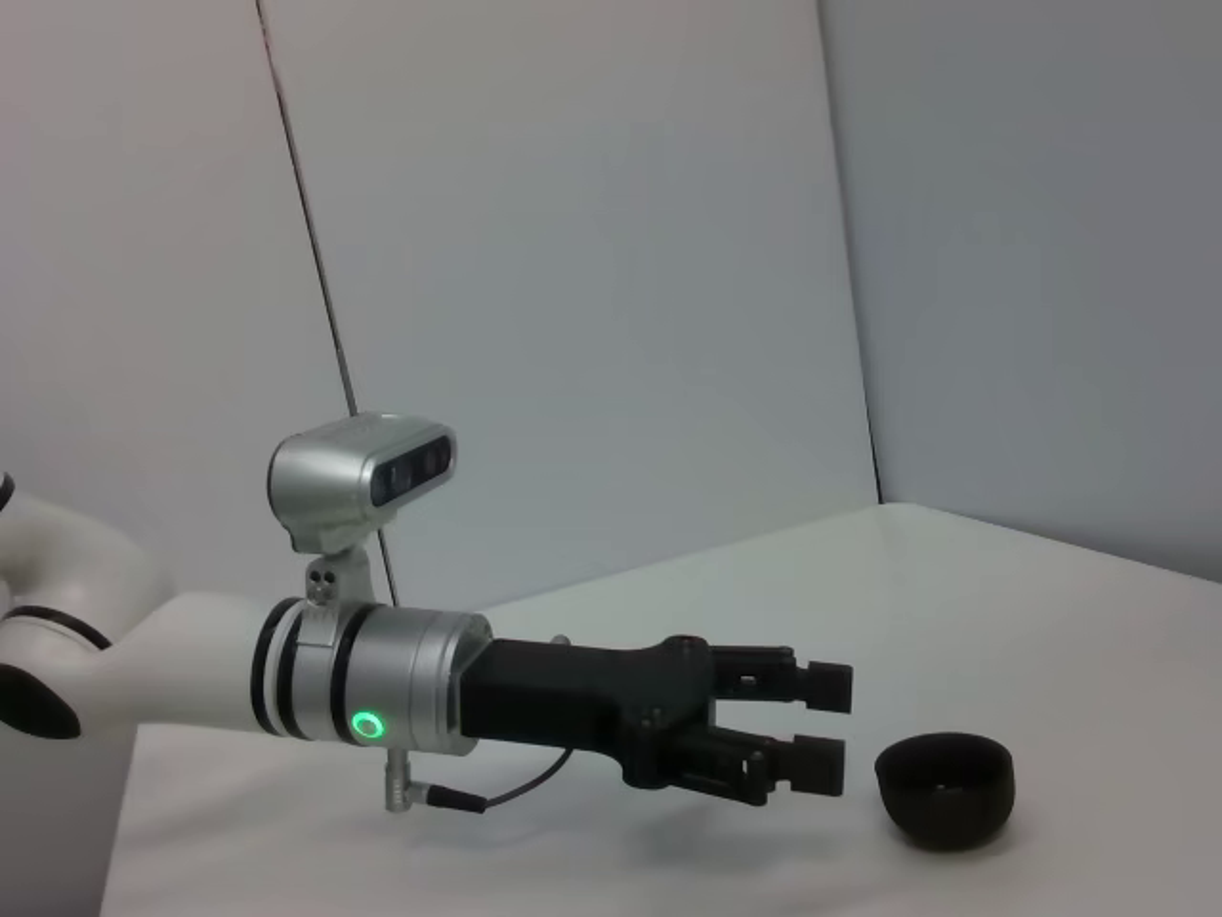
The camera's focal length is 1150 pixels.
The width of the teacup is 4.8 cm.
